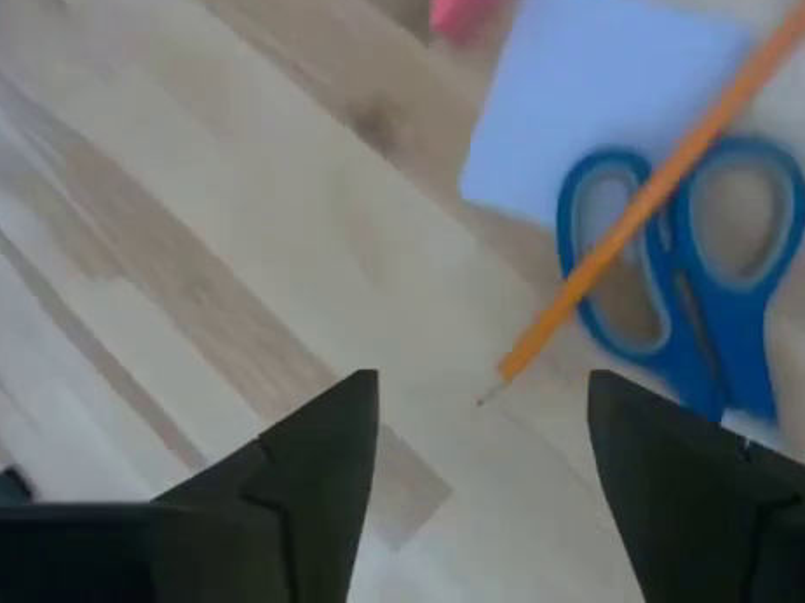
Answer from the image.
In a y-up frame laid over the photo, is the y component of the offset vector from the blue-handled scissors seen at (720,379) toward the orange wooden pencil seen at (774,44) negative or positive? Positive.
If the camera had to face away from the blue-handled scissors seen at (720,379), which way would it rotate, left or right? Left.
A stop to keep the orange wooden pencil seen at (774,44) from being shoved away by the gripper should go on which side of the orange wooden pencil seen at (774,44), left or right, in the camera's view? Right.
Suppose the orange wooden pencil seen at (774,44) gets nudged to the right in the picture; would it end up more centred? No.
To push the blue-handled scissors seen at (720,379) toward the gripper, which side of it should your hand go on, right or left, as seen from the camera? Right.
